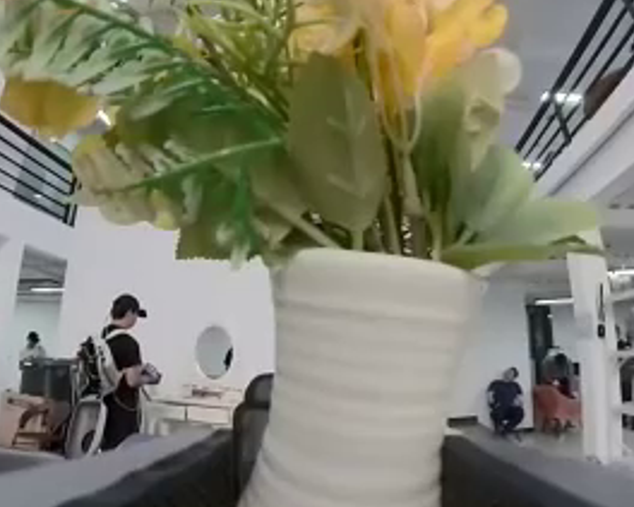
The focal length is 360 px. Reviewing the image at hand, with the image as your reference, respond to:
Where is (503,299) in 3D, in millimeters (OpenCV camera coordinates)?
(3146, 767, 5708)

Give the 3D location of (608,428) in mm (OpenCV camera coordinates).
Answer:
(2238, 1349, 2164)

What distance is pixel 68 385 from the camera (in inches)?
128.28

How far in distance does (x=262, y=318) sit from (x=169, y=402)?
1253 mm

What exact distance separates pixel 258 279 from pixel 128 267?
164.4 cm

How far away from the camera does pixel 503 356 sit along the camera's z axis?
5487 mm

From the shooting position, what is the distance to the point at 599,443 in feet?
7.12

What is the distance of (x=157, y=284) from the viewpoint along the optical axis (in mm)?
3959

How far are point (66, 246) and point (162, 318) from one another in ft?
5.93

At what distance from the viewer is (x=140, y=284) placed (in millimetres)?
3995

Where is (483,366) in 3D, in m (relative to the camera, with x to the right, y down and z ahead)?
(2.739, 1.858, 5.501)

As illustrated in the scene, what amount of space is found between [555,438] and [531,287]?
8.296 ft

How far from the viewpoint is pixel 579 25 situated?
14.025 ft

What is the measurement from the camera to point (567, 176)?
8.695 ft

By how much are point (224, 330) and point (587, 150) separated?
367.3 centimetres

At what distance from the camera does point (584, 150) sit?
2.31 m

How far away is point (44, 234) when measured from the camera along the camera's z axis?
13.014 feet

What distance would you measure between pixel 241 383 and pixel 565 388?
203.71 inches
